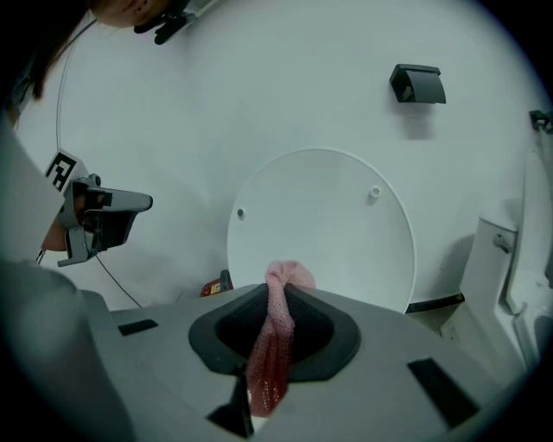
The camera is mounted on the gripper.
which one closer to camera, point <331, 246> or point <278, 276>?
Options: point <331, 246> | point <278, 276>
Answer:
point <278, 276>
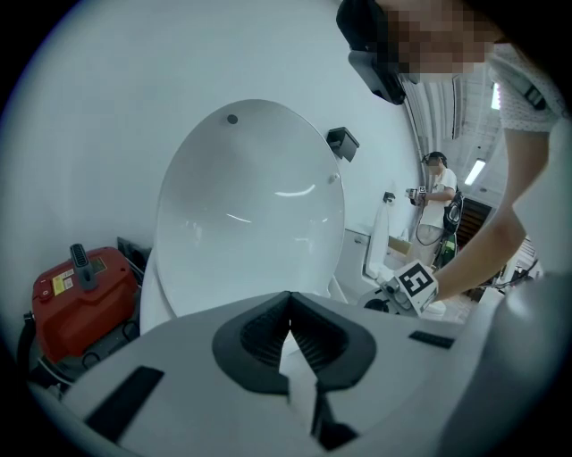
which one closer to camera, point <229, 181> or point <184, 259>?
Options: point <184, 259> | point <229, 181>
Answer:
point <184, 259>
